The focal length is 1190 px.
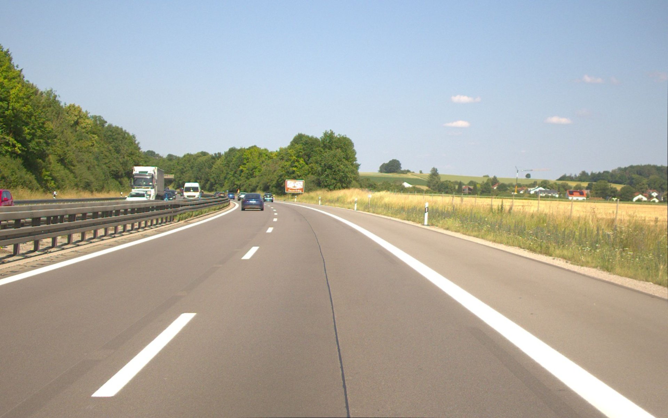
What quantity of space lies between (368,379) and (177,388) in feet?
5.02

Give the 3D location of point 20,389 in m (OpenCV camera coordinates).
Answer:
(-2.35, 1.39, 9.02)

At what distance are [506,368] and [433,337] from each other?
6.73ft

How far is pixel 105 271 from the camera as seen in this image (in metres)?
21.5

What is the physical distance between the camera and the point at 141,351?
11061 mm

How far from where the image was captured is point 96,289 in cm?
1776

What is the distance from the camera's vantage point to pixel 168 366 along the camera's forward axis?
33.2ft

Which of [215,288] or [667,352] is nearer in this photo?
[667,352]

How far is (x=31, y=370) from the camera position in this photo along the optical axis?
32.2ft

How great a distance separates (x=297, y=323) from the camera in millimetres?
13431

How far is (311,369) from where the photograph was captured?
393 inches

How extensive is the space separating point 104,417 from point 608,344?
18.8ft

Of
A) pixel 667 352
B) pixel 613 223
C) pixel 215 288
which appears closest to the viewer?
pixel 667 352

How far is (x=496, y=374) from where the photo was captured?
9.86 meters

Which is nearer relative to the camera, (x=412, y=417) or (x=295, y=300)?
(x=412, y=417)

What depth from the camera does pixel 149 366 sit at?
33.3 ft

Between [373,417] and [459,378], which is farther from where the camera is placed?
[459,378]

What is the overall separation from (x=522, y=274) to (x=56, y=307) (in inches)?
356

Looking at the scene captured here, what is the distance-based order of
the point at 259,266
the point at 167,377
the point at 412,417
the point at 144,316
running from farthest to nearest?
the point at 259,266
the point at 144,316
the point at 167,377
the point at 412,417

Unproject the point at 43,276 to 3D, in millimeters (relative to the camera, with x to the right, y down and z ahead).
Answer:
(-4958, 1215, 20484)

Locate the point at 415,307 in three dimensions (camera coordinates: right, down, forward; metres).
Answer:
(1.08, 1.32, 15.44)

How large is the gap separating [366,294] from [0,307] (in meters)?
5.15

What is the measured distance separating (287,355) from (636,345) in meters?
3.49
